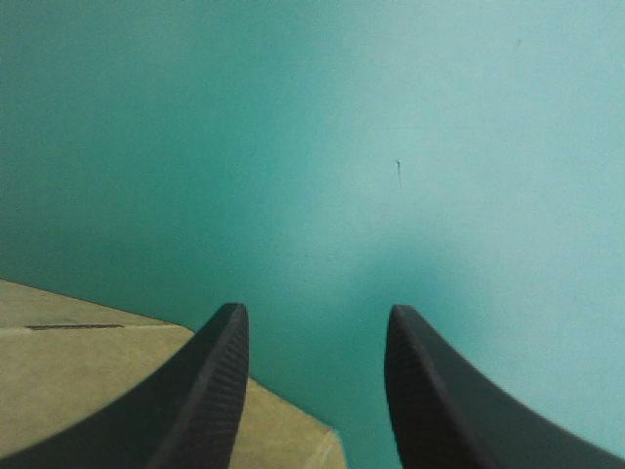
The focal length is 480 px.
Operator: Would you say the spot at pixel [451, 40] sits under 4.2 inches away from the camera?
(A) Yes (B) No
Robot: B
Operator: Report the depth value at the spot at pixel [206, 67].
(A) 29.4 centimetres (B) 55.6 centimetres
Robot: A
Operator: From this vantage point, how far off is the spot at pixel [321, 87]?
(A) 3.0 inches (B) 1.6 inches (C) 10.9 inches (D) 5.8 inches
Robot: C
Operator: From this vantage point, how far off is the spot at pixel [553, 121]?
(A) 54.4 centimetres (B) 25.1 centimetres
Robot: B
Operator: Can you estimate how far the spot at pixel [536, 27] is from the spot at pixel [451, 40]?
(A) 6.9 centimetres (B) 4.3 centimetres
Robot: B
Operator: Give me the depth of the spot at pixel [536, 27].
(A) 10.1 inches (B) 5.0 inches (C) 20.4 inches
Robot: A
